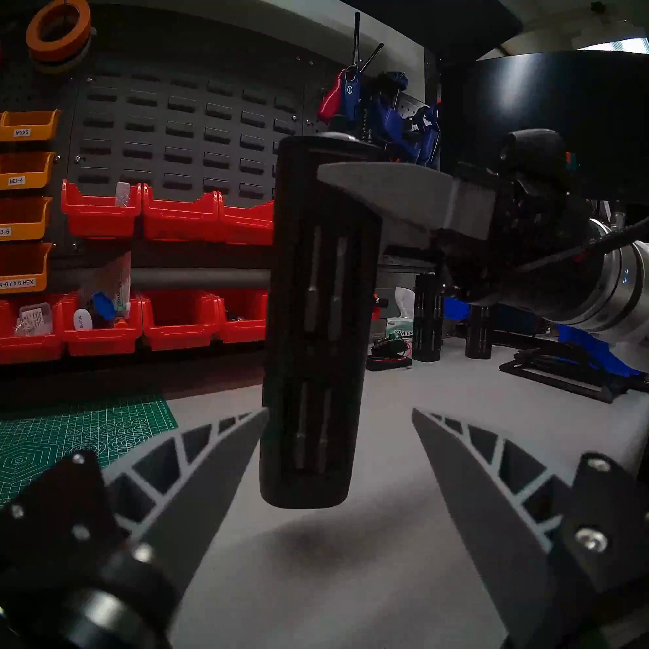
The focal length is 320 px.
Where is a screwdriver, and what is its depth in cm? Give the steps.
Pixel: (312, 340)
Opposite edges: (267, 320), (370, 326)
Size in pixels = √((370 - 267)² + (326 - 320)²) = 103 px
True size ≈ 5.4 cm
Distance from the camera = focal length × true size / size in pixels = 320 × 5.4 / 103 = 16.8 cm
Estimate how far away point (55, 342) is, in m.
0.346
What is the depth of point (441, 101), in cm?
74.8
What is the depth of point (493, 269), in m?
0.167
